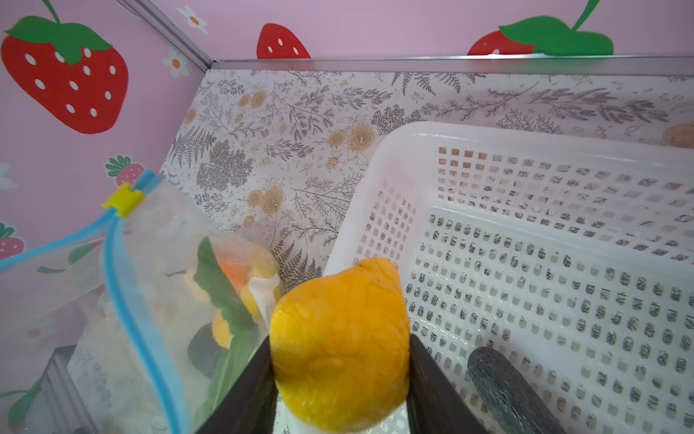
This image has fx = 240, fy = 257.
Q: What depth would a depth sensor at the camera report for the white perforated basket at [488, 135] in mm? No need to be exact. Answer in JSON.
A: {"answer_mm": 189}
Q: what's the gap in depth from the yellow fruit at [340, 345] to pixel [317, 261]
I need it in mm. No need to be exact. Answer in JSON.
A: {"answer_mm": 265}
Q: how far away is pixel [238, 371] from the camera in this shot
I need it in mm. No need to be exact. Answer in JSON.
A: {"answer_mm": 257}
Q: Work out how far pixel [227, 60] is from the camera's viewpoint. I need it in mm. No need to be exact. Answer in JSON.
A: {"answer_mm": 609}
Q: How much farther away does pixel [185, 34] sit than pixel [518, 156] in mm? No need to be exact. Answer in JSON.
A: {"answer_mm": 397}
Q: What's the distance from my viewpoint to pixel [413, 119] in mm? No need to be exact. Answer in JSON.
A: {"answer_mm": 337}
